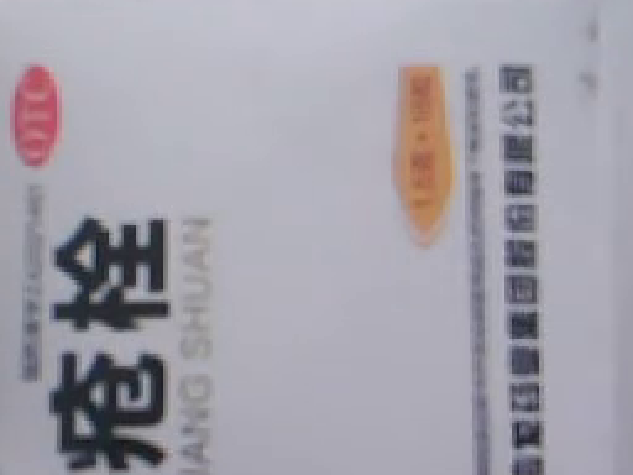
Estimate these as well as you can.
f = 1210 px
Q1. Locate the medicine box and estimate the distance from the camera (cm).
A1. column 288, row 419, 9 cm

Q2. Estimate the true distance between the spot at column 325, row 446 and the spot at column 332, row 154. Report lengths in cm. Roughly is fine.
A2. 2 cm

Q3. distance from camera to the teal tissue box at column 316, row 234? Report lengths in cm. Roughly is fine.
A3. not in view

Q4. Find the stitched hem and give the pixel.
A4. not visible

Q5. What distance separates the spot at column 105, row 288 from the camera? Report lengths in cm. Roughly is fine.
A5. 10 cm

